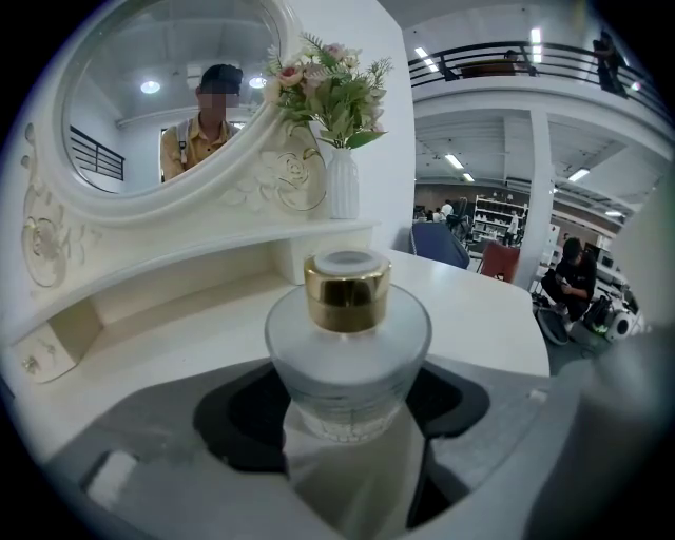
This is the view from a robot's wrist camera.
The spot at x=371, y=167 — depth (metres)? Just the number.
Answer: 0.437
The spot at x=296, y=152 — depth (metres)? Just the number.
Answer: 0.263
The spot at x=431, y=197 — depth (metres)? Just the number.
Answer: 4.423
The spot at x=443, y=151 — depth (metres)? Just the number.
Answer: 2.956
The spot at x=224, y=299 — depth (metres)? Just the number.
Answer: 0.210
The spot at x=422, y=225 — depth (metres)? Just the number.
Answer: 0.648
